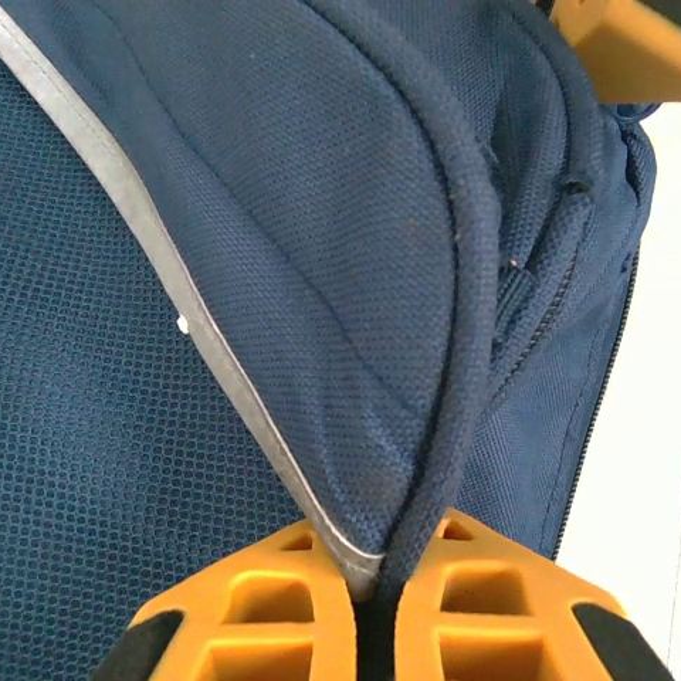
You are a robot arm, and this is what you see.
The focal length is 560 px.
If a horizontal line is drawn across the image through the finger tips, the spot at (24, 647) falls below it.
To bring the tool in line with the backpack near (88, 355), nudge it left.
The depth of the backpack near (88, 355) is 12.8 centimetres.
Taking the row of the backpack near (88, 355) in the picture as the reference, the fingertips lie below it.
